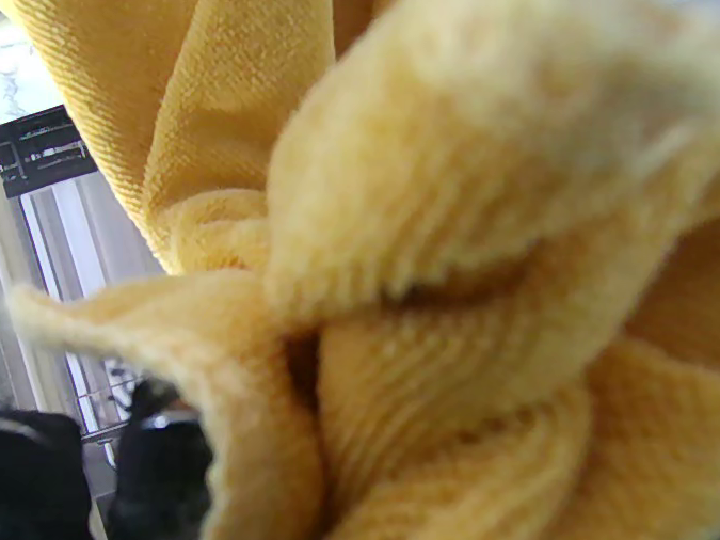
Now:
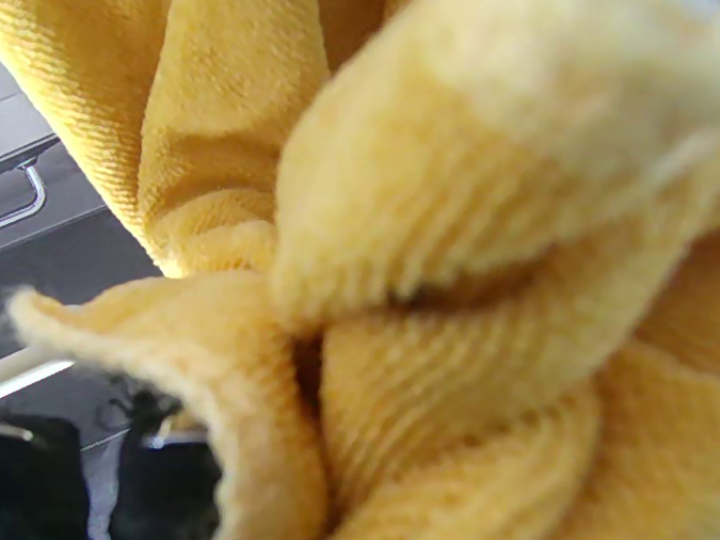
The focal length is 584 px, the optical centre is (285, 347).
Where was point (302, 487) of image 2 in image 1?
moved
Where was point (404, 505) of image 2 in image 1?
moved
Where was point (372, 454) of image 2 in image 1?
moved
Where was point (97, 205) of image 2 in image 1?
hidden
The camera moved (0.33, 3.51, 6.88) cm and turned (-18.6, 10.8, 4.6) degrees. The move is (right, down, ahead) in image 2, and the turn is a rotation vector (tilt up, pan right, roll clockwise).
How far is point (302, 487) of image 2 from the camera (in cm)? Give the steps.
Same point in image 1: it moved, so can't triangulate
Estimated depth ≈ 5.8 cm
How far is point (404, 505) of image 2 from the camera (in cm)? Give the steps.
Same point in image 1: it moved, so can't triangulate
Estimated depth ≈ 5.6 cm
